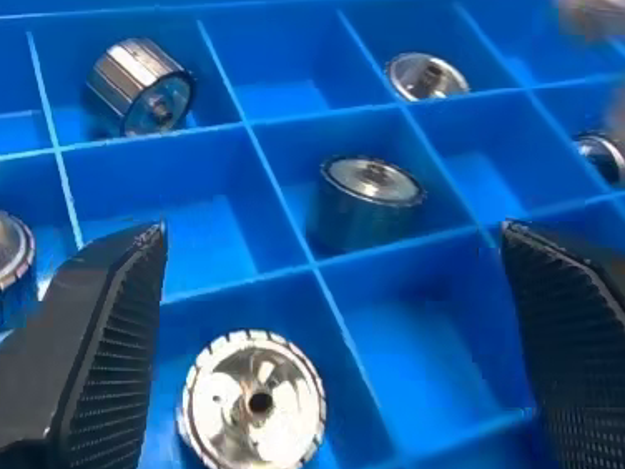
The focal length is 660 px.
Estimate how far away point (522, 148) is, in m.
0.243
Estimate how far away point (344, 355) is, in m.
0.166
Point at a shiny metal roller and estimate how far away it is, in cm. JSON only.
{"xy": [142, 85], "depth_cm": 19.8}
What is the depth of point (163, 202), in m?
0.209
